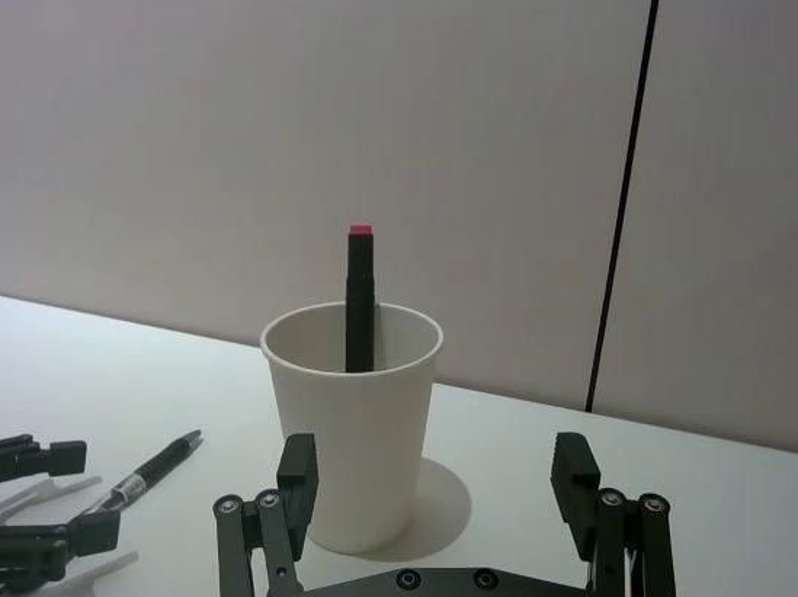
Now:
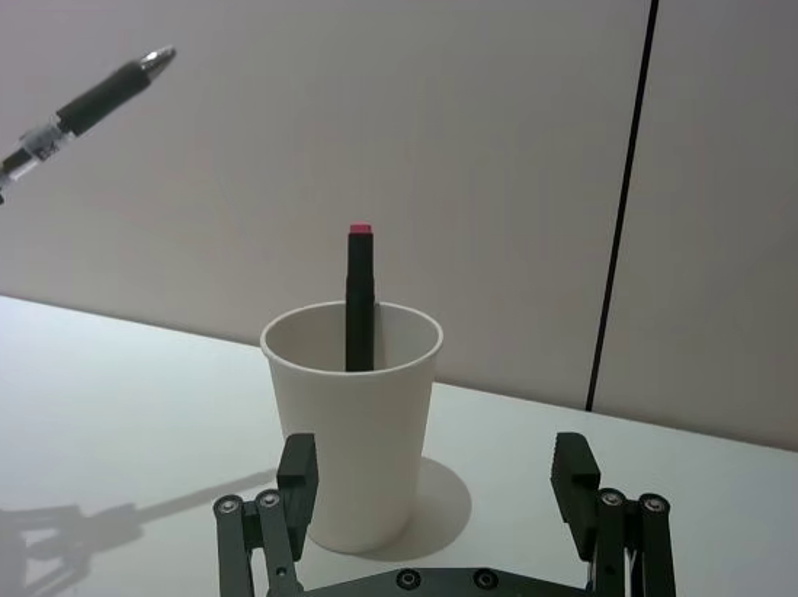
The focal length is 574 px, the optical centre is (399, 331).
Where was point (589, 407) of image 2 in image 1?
[588, 407]
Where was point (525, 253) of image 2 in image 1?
[524, 253]
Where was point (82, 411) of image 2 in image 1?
[80, 412]
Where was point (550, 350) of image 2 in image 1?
[549, 351]
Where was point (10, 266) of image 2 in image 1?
[8, 266]
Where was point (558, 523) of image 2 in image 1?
[558, 523]
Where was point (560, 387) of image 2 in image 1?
[559, 387]
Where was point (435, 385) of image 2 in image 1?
[435, 386]
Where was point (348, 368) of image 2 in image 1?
[348, 368]
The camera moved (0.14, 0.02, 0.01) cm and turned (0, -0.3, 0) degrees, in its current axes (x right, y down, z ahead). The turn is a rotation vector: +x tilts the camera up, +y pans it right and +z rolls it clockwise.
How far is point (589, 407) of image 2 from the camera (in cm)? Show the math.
In image 1: (588, 407)
Lens distortion: small
Without the rotation = (588, 407) rotated by (0, 0.3, 0) degrees = (591, 407)
Disparity in x = 591 − 589 = 2 px, too small to triangulate
Estimated depth ≈ 43.0 cm
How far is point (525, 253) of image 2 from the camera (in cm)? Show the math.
In image 1: (524, 253)
Lens distortion: small
Without the rotation = (524, 253) rotated by (0, 0.3, 0) degrees = (527, 253)
Disparity in x = 527 − 525 = 2 px, too small to triangulate
Estimated depth ≈ 40.1 cm
